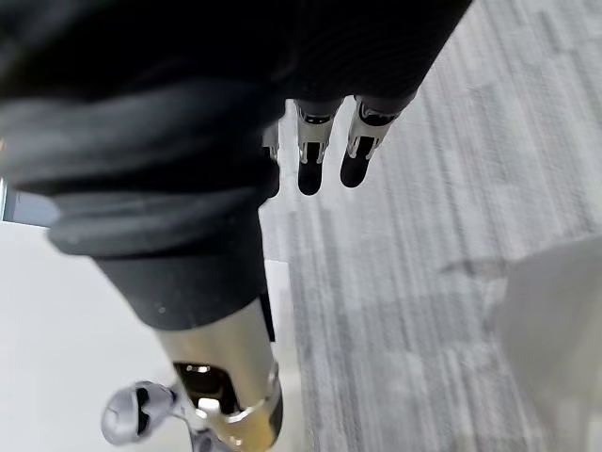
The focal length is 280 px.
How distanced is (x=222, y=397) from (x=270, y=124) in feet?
0.22

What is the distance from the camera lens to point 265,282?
3.09 inches

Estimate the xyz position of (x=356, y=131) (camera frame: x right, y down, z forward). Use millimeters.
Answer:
(30, -49, 131)

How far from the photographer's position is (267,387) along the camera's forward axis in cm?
8.2

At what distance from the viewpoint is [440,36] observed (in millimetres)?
68

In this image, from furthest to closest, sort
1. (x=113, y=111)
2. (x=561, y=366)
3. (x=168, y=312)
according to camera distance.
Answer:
(x=561, y=366), (x=168, y=312), (x=113, y=111)

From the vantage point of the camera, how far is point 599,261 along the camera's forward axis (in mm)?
245

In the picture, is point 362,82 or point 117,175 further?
point 362,82

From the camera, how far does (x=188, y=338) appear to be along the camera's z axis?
65 mm

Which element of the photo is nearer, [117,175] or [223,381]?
[117,175]

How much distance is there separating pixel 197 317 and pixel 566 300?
33.5cm

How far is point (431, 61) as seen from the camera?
0.254 feet

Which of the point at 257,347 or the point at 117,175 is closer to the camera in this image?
the point at 117,175

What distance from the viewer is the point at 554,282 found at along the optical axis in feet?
0.86

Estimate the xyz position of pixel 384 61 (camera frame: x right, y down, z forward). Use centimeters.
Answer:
(2.3, -4.3, 7.0)

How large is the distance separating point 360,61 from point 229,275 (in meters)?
0.06

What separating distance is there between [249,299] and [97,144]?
0.04m

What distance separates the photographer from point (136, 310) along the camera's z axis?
0.208 ft

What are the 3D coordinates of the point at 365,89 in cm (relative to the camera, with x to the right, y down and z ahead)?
(2.1, -4.2, 8.2)

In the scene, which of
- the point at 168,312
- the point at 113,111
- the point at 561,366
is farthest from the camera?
the point at 561,366

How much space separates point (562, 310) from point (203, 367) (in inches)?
12.99

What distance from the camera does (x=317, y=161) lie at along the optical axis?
163 millimetres

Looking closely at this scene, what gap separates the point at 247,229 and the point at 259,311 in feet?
0.08
